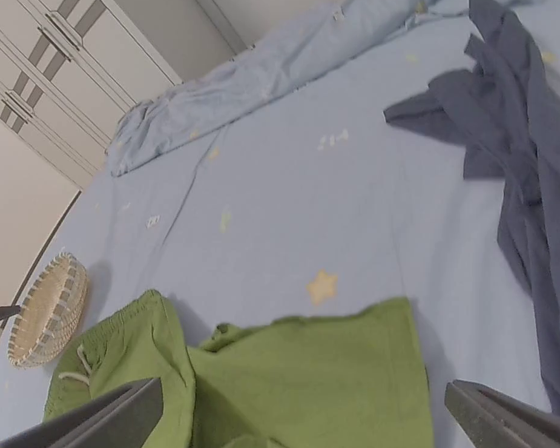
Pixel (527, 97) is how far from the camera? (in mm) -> 241
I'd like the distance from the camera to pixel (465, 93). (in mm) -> 307
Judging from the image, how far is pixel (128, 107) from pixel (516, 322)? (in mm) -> 1779
